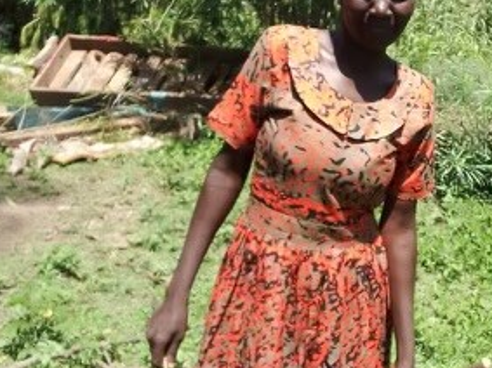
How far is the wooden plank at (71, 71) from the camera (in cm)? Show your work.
Endpoints: (80, 50), (59, 88)
Physical size: about 41.2 cm
Size in the image = sqrt((80 - 59)^2 + (88 - 50)^2) = 43 px
Focal length: about 900 px
Depth = focal length * physical size / size in the image = 900 * 41.2 / 43 = 862.3 cm
